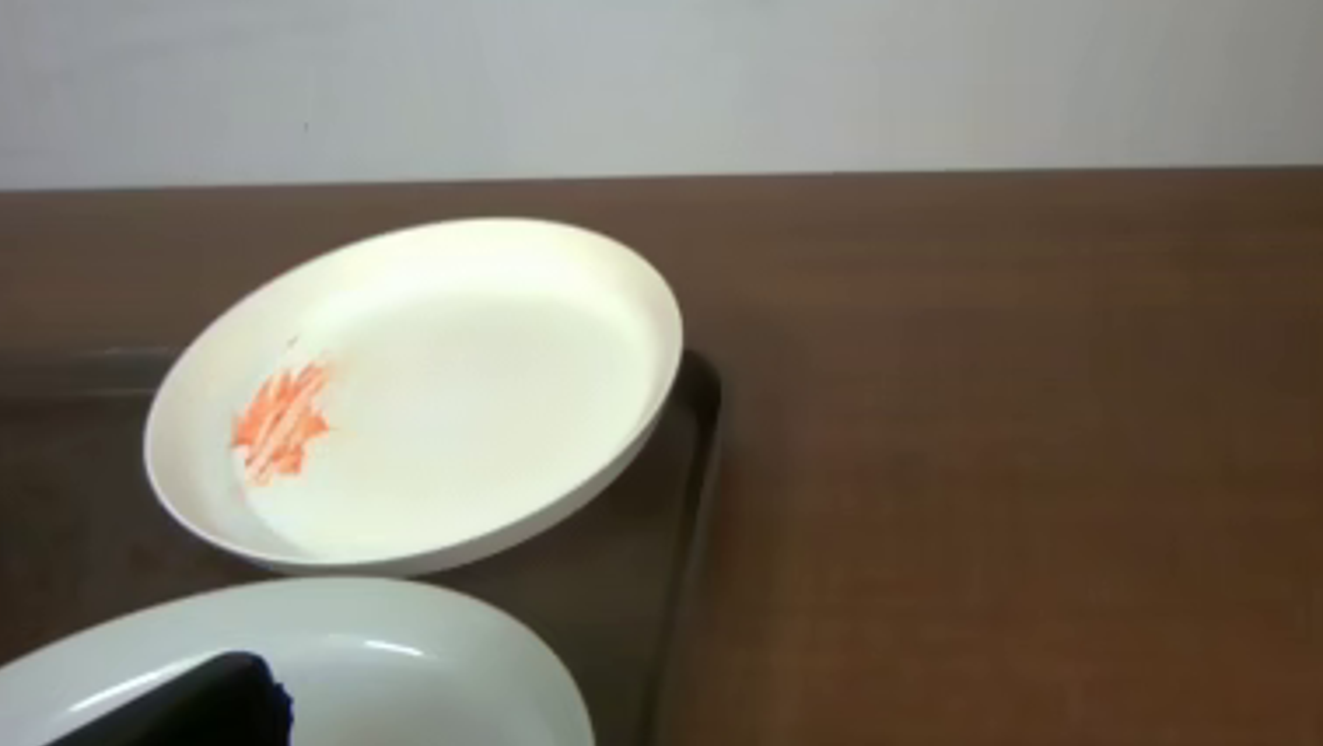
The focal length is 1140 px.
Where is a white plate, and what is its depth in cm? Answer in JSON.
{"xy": [407, 404], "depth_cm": 43.0}
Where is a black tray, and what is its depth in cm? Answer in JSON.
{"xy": [82, 555], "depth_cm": 37.7}
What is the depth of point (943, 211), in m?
0.580
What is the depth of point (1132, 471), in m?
0.390
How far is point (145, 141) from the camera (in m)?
0.644
